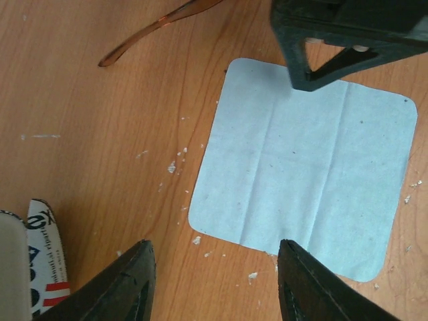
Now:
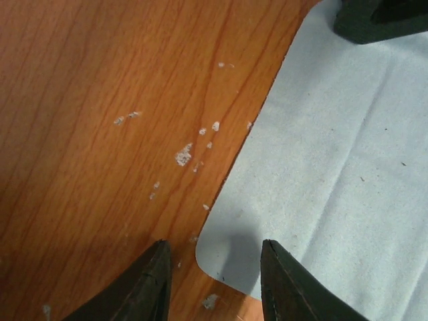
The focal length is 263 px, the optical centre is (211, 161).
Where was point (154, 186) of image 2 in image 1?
[160, 185]
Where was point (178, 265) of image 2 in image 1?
[178, 223]
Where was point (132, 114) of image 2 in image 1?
[144, 152]
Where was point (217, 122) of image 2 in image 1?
[185, 148]
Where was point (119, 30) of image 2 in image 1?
[132, 112]
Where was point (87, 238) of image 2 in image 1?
[131, 217]
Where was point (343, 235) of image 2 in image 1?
[264, 197]
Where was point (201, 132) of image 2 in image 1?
[178, 154]
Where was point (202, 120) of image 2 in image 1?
[178, 148]
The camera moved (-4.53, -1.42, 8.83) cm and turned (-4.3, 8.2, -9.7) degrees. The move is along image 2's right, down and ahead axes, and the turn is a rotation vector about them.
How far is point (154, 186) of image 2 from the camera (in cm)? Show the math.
Same point in image 1: (160, 185)
Lens distortion: small
With the camera's turn undone = (160, 185) rotated by (4.3, -8.2, 9.7) degrees = (118, 153)
Shift in x = 118 - 154 = -36 px
Pixels from centre = 118 - 211 = -93 px
Depth = (focal length * move right - pixels from centre * move ahead) / shift = (263 * (-4.53) - (-93) * 8.83) / (-36) = (-1191.39 - (-821.19)) / (-36) = -370.2 / (-36) = 10.3 cm
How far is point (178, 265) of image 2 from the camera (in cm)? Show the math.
Same point in image 1: (178, 223)
Lens distortion: small
With the camera's turn undone = (178, 223) rotated by (4.3, -8.2, 9.7) degrees = (131, 194)
Shift in y = 194 - 265 = -71 px
Pixels from centre = 194 - 161 = 33 px
Depth = (focal length * move down - pixels from centre * move ahead) / shift = (263 * (-1.42) - 33 * 8.83) / (-71) = (-373.46 - 291.39) / (-71) = -664.85 / (-71) = 9.4 cm
